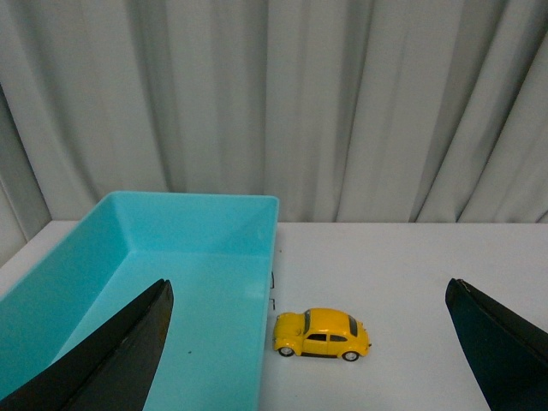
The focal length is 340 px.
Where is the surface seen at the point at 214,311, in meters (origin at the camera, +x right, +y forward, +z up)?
(-0.073, 0.423, -0.125)

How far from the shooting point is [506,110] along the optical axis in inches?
19.88

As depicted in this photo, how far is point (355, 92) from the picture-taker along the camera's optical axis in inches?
19.53

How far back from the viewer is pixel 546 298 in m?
0.46

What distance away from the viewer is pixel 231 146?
1.724 feet

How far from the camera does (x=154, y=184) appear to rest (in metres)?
0.55

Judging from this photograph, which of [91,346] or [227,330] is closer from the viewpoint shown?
[91,346]

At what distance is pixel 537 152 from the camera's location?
520mm

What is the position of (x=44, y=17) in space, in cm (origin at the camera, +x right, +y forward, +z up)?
(-29.6, 43.9, 25.0)

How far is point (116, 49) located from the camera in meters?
0.44

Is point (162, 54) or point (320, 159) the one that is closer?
point (162, 54)

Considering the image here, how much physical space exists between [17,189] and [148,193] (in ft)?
0.74

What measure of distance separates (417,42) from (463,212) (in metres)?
0.32

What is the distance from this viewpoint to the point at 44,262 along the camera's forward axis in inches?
13.89

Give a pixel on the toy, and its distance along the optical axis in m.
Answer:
(322, 333), 0.360 m

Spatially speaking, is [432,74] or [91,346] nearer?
[91,346]

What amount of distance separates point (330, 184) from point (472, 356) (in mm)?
486

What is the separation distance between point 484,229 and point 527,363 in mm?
611
